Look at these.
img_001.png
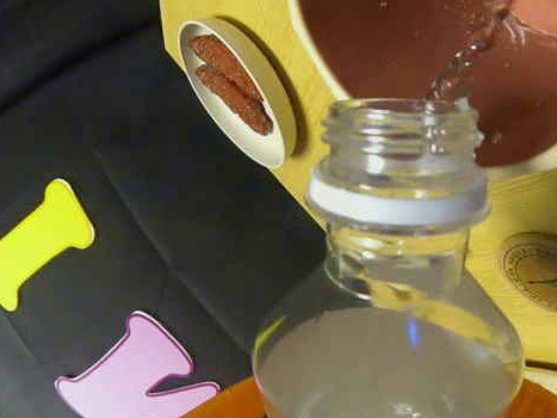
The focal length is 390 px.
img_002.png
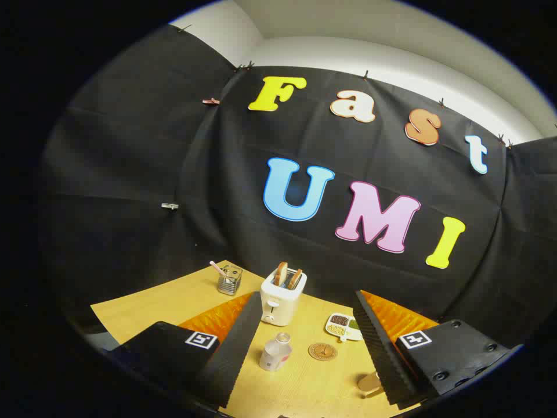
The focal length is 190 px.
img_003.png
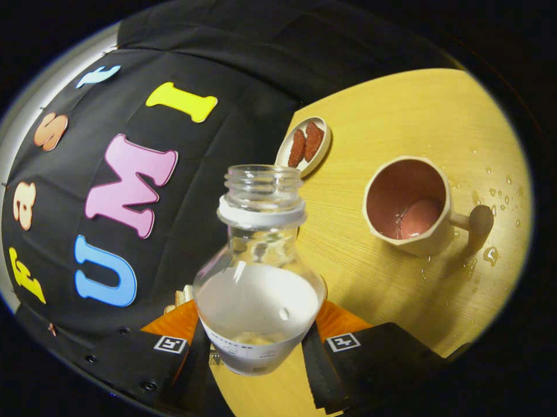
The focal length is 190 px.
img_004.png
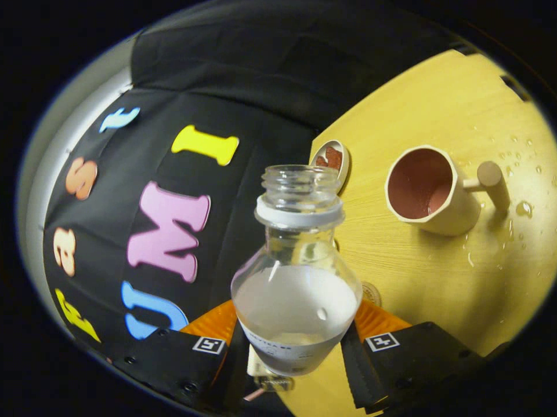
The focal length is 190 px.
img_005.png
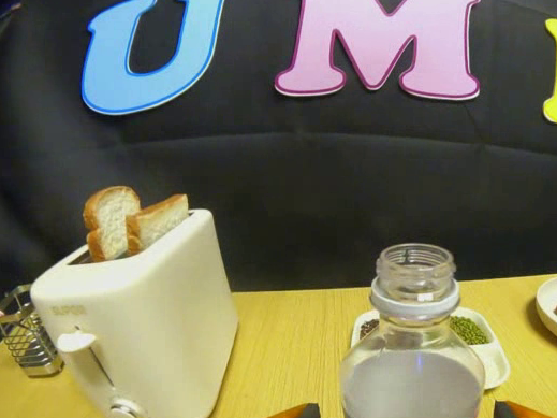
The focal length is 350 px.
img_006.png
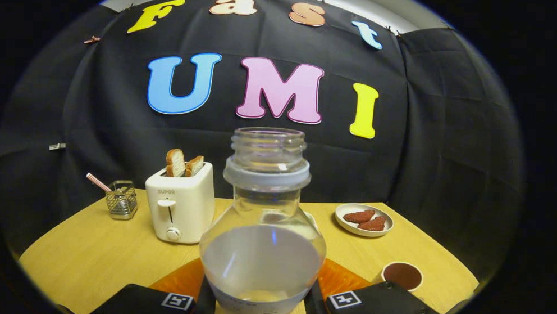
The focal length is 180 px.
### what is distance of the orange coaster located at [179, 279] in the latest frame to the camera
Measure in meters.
0.073

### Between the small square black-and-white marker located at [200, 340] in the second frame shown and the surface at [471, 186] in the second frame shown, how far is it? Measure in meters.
1.200

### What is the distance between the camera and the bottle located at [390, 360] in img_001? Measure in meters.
0.074

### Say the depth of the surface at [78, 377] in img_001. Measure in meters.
0.587

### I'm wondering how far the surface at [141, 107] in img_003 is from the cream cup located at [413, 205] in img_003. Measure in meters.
0.890

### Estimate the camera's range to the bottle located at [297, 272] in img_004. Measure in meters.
0.079

